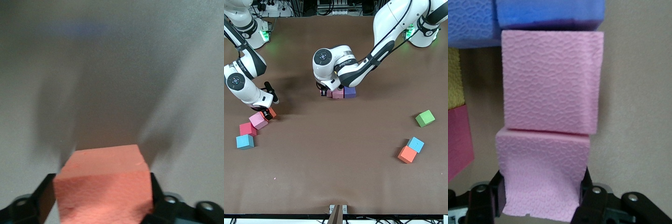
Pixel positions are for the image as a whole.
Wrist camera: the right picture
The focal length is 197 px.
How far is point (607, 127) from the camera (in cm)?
18.0
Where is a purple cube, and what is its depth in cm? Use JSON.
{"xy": [548, 4], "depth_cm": 10.8}
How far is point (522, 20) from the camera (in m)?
0.11
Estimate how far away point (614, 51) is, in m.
0.17
